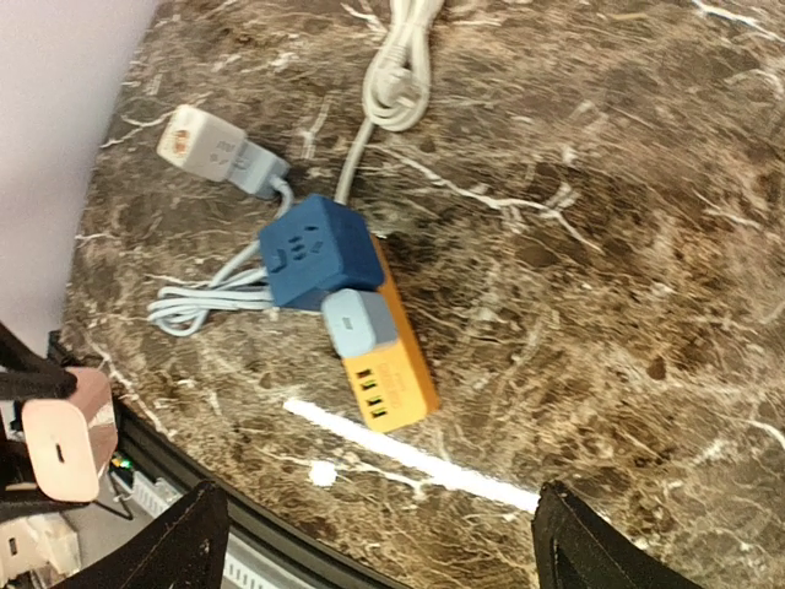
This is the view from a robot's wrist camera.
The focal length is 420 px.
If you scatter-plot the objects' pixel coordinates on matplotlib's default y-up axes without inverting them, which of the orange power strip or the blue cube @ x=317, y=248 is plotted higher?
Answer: The orange power strip.
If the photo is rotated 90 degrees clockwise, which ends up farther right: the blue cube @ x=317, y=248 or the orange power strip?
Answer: The blue cube.
